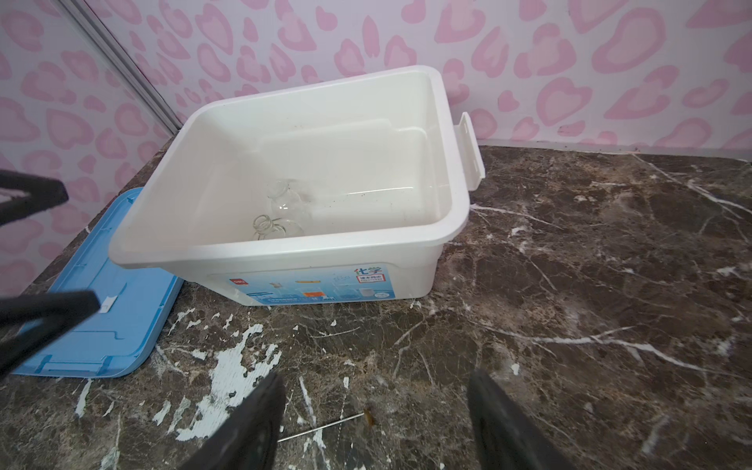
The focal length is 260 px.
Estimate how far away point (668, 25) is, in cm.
32.1
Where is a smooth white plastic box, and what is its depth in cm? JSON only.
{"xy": [372, 152], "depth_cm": 39.3}
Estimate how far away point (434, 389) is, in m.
0.288
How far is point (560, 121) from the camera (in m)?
0.443
